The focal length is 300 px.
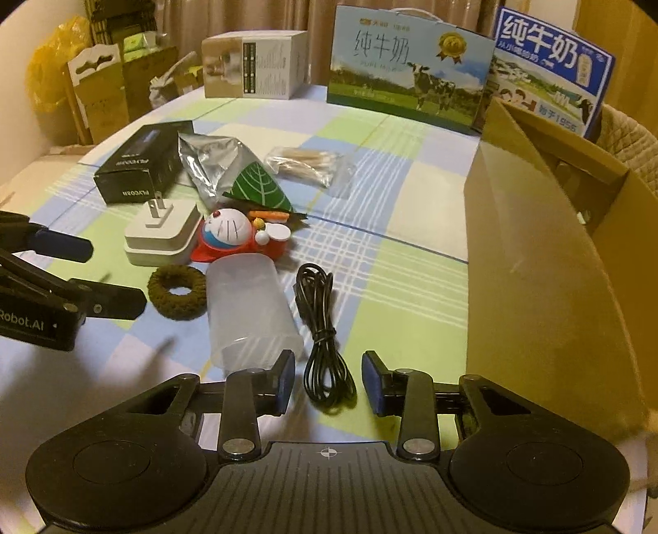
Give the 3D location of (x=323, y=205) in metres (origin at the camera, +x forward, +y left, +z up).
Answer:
(0.289, 0.004, 0.075)

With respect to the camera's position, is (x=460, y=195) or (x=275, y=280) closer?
(x=275, y=280)

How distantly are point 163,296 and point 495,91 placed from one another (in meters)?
0.591

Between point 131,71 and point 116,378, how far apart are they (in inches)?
45.27

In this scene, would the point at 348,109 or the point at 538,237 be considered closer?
the point at 538,237

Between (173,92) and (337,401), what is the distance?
1.188 m

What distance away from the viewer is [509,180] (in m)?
0.175

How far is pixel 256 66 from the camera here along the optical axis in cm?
44.4

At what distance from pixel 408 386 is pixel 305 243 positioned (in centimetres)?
18.4

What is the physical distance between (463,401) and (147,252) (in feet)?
0.771

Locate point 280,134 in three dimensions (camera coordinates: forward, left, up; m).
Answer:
(0.389, 0.066, 0.206)

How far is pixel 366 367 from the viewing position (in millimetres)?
122

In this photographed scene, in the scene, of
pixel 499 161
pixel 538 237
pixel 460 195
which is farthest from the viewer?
pixel 460 195

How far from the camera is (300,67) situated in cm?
49.4

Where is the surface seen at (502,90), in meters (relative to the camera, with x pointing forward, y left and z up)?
(0.405, -0.310, 0.344)

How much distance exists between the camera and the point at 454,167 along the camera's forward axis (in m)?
0.374

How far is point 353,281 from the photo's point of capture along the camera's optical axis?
23.0cm

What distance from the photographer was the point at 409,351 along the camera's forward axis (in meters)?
0.195

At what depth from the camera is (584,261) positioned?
81 mm

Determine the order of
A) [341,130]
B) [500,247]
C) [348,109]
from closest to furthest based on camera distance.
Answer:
[500,247] → [341,130] → [348,109]

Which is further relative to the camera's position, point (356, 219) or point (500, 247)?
point (356, 219)

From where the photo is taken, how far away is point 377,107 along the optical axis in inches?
18.80

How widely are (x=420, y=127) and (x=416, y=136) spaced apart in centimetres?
5.4
